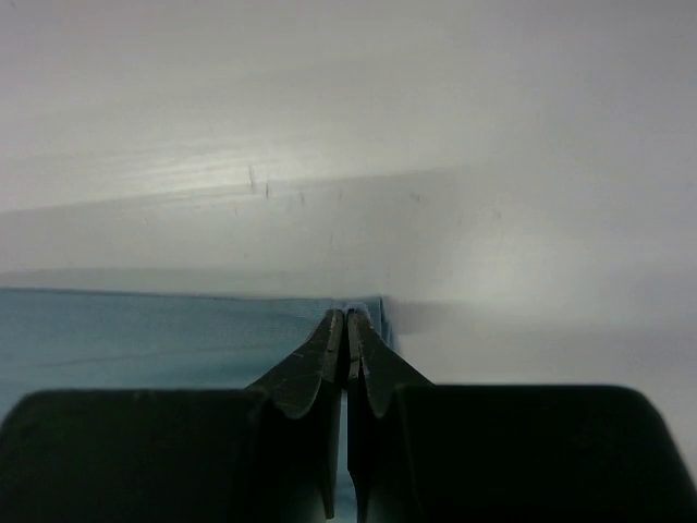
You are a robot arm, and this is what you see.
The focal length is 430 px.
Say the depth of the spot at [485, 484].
About 2.9 cm
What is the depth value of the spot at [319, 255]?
About 25.5 cm
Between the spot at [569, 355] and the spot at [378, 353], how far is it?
About 17.8 cm
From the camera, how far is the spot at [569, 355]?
About 23.3 cm
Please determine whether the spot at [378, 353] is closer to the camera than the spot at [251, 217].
Yep
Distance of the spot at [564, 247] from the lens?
About 23.0 cm
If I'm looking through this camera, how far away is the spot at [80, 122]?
About 28.0 cm
